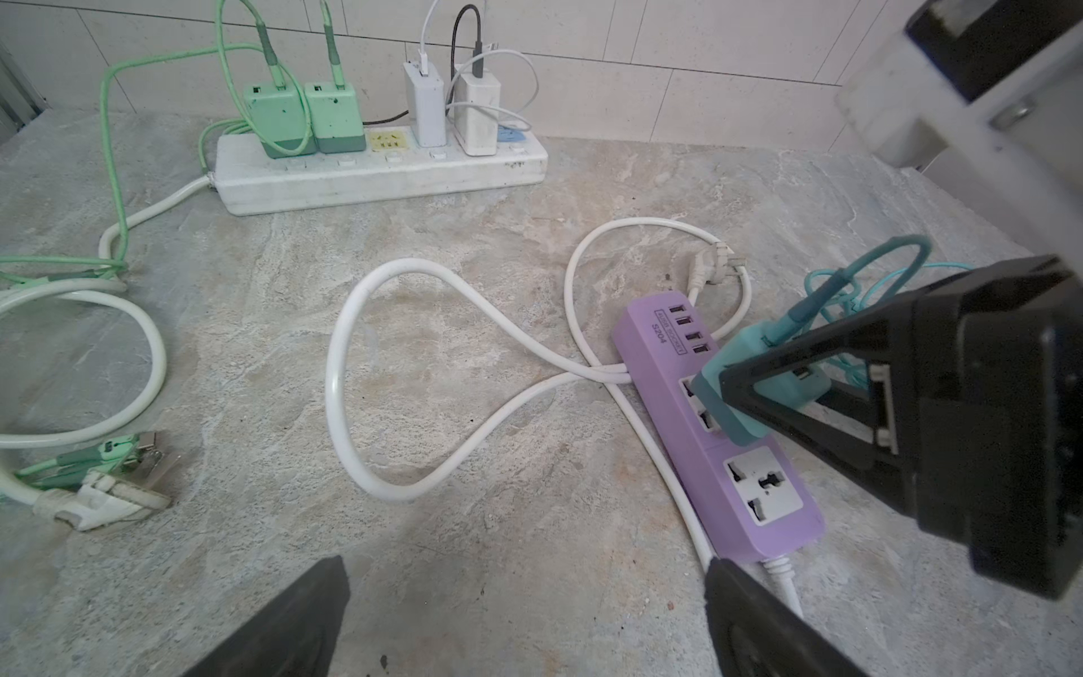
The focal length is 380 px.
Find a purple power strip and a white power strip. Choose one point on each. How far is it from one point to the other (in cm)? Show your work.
Purple power strip: at (742, 485), depth ≈ 20.4 cm
White power strip: at (396, 170), depth ≈ 35.0 cm
Gap across the image ≈ 32.8 cm
Depth gap = 35.0 - 20.4 = 14.6 cm
Distance = √(gap across the image² + depth gap²) = √(32.8² + 14.6²) = 35.9 cm
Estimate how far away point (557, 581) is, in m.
0.198
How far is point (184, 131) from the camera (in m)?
0.397
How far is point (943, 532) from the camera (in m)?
0.109
